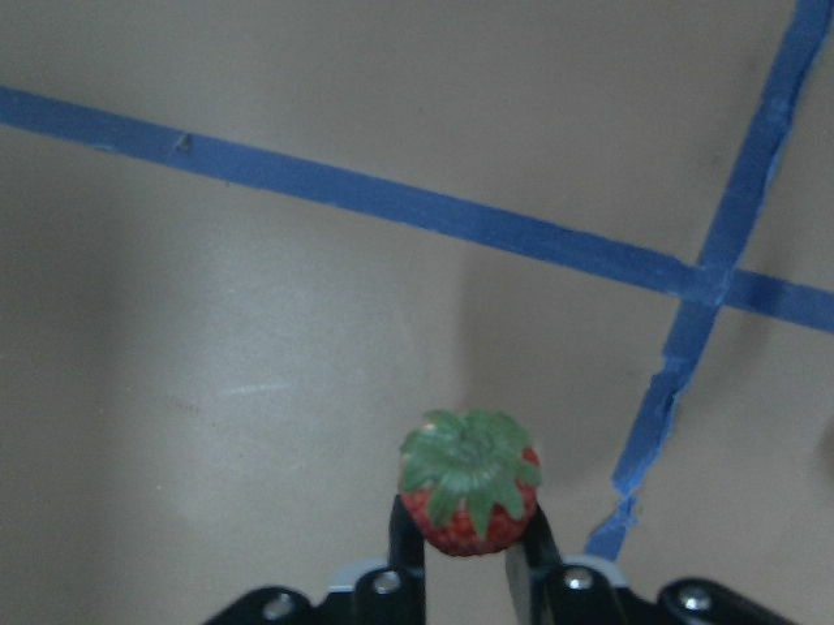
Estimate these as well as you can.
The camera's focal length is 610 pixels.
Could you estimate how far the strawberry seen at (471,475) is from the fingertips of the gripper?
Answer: 40mm.
